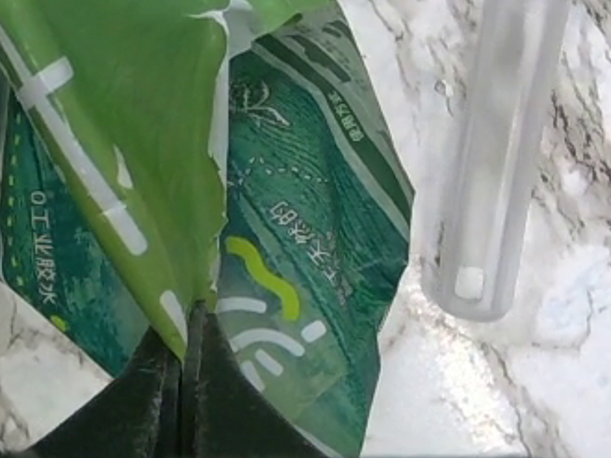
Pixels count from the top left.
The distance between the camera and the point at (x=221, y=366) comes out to 111 millimetres.
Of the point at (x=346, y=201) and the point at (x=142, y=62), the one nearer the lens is the point at (x=142, y=62).
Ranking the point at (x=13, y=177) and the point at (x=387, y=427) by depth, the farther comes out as the point at (x=387, y=427).
